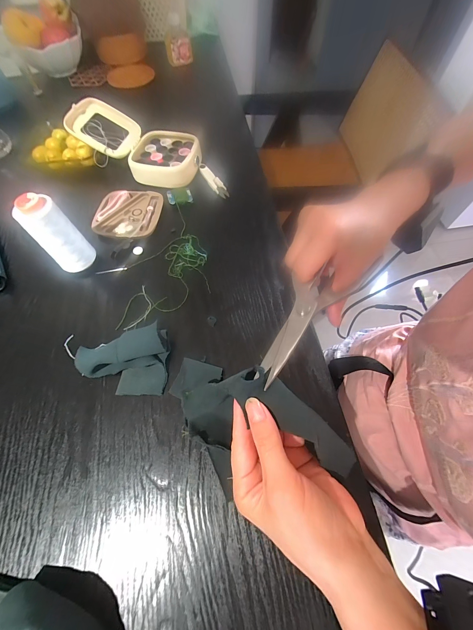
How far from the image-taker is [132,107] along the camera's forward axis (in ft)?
2.404

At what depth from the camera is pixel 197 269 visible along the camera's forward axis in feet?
1.268

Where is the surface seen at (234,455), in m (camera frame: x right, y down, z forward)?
(-0.001, 0.110, 0.194)

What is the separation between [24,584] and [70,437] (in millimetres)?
116

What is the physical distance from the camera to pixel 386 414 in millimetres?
339

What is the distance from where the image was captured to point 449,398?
209 mm

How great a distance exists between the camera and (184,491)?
25.9cm

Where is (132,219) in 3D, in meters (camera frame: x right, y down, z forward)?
(-0.179, -0.164, 0.428)

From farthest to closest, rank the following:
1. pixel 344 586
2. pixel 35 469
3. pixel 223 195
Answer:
pixel 223 195 > pixel 35 469 > pixel 344 586

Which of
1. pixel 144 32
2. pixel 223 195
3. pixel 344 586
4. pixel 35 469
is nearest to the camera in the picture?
pixel 344 586

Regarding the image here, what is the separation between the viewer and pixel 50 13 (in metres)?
0.630

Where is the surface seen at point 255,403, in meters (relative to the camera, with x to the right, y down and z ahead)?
(0.015, 0.070, 0.196)

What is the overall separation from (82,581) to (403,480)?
0.365 meters

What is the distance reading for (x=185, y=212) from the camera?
44.2cm

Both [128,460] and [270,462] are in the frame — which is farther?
[128,460]

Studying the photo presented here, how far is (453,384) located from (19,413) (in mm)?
449

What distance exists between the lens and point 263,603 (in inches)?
8.59

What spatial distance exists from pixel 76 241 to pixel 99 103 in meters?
0.314

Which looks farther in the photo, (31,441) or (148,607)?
(31,441)

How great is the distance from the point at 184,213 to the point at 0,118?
68.3cm

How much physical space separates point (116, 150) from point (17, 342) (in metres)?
0.373

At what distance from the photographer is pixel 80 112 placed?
0.461 metres

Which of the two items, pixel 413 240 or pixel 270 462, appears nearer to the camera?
pixel 270 462
